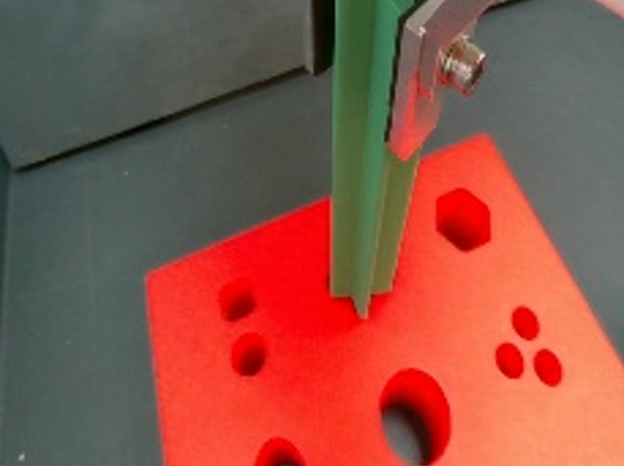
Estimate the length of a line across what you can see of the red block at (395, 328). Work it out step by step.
Actual span ≈ 24.5 cm
Edge pixels: (151, 328), (600, 328)
Span in the image = 600 - 151 = 449 px
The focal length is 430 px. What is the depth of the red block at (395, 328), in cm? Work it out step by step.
Distance from the camera = focal length · actual span / span in the image = 430 · 24.5 / 449 = 23.5 cm
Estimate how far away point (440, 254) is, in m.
0.252
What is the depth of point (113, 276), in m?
0.293
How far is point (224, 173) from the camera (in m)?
0.336
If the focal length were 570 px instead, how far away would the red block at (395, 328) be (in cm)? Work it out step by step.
Distance from the camera = focal length · actual span / span in the image = 570 · 24.5 / 449 = 31.1 cm
